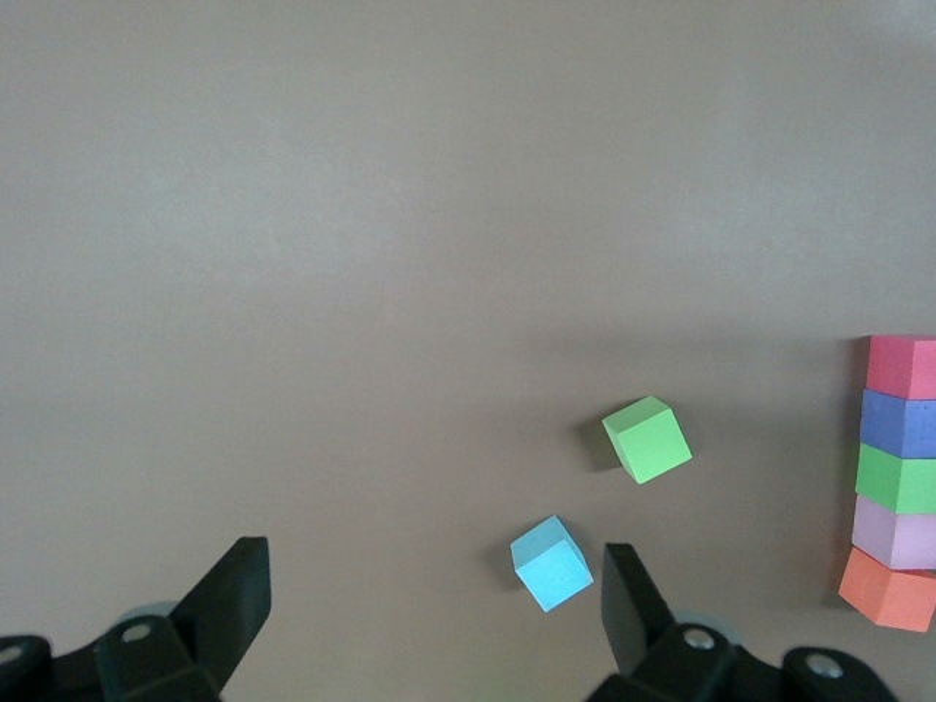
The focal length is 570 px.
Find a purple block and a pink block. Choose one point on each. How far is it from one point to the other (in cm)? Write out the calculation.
Purple block: at (898, 540), depth ≈ 58.6 cm
Pink block: at (901, 364), depth ≈ 57.3 cm
Offset in the image plane ≈ 18.3 cm
Depth offset = 58.6 - 57.3 = 1.3 cm
Distance = sqrt(offset in the image plane^2 + depth offset^2) = sqrt(18.3^2 + 1.3^2) = 18.3 cm
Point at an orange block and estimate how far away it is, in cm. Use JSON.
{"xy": [895, 598], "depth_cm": 59.6}
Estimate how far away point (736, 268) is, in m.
0.598
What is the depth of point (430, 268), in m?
0.588
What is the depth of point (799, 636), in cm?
67.3
